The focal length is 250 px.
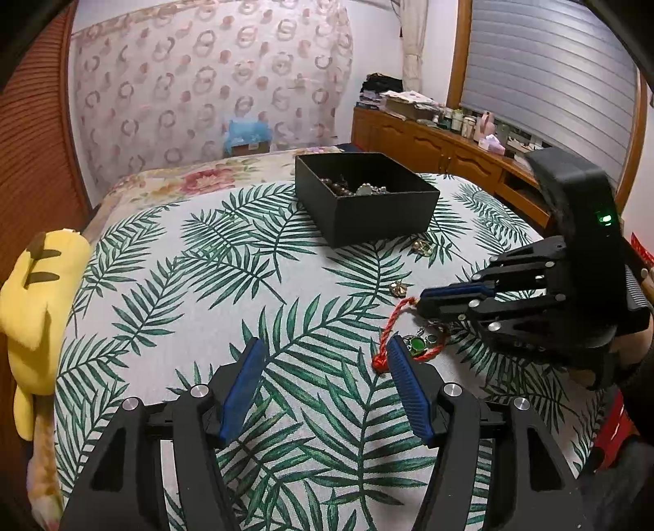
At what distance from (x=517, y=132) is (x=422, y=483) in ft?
6.507

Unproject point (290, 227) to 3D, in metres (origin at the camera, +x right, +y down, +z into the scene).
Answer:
(-0.040, -0.054, 0.267)

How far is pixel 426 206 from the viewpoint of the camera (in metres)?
0.252

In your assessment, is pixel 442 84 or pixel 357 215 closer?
pixel 357 215

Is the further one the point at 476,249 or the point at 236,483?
the point at 476,249

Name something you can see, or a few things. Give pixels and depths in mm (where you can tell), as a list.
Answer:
- wooden cabinet (429, 155): 1419 mm
- yellow plush toy (37, 294)

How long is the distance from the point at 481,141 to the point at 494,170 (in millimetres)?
237

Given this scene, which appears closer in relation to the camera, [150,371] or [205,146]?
[150,371]

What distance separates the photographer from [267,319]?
18.2 centimetres

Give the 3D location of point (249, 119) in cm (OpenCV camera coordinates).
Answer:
(-62.1, -127.7, 167.1)

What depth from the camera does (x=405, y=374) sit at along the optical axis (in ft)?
0.303

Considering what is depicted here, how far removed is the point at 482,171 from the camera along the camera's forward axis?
43.91 inches

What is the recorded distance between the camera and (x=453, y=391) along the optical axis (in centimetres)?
7.2

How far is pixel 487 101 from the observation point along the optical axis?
121.0 centimetres

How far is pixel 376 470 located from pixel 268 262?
188 mm

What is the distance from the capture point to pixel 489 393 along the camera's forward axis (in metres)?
0.145

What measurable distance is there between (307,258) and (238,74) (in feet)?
6.621

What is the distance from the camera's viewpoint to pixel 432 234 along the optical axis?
28.4cm
